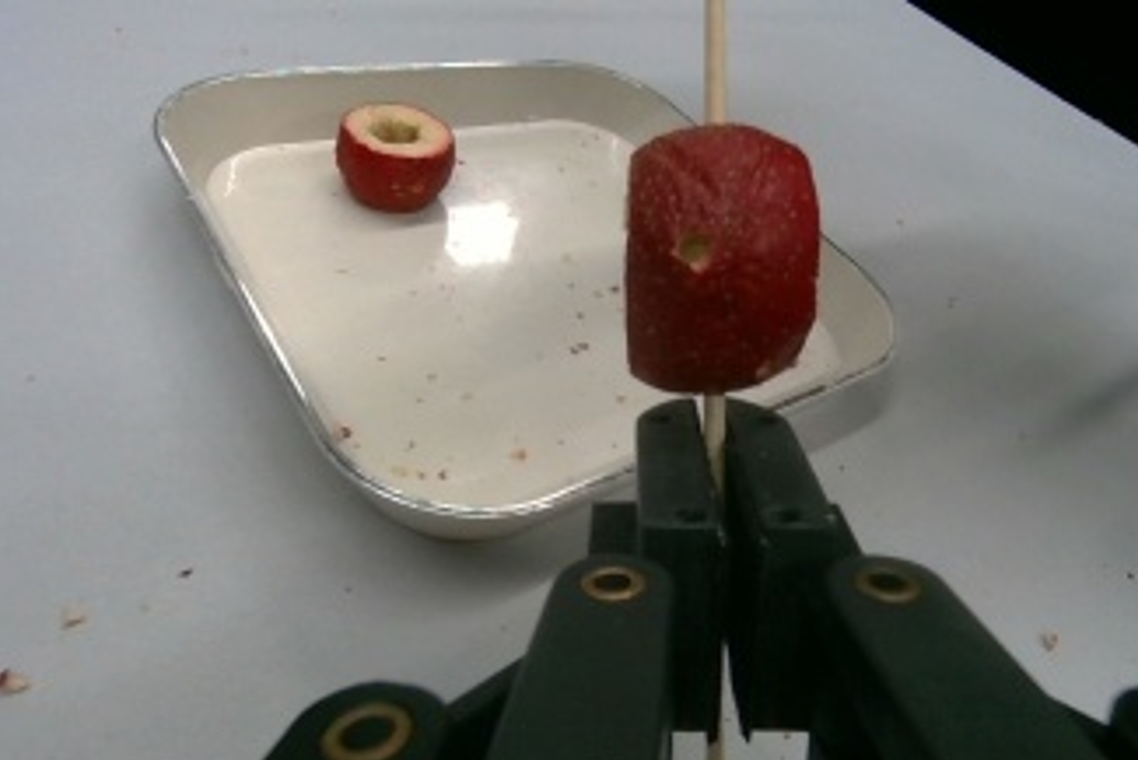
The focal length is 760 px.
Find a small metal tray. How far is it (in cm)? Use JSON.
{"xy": [236, 106], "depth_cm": 19.5}
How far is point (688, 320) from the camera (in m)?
0.077
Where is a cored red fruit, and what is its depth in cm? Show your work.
Pixel: (723, 264)
Endpoints: (724, 124), (724, 390)
Apparent size = 390 − 124 = 266 px
Actual size ≈ 2.7 cm
Depth = focal length × actual size ÷ apparent size = 760 × 2.7 ÷ 266 = 7.7 cm
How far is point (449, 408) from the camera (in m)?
0.160
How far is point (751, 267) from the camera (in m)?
0.074
